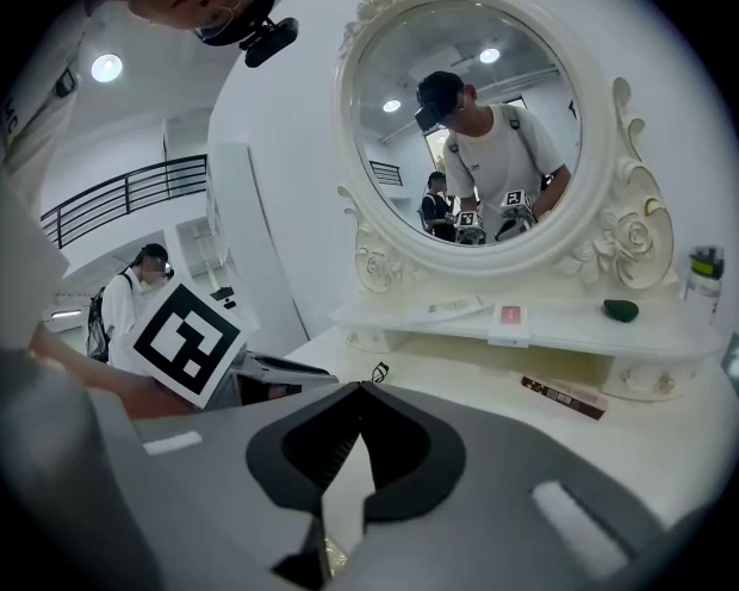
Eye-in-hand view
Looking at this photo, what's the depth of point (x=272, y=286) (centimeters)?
about 100.4 cm

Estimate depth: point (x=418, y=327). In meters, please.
about 0.300 m

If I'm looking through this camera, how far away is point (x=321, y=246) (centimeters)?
about 67.6 cm

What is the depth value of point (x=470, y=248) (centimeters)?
about 29.9 cm

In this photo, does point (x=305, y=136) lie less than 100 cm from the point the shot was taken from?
yes

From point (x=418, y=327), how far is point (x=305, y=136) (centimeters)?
about 73.0 cm

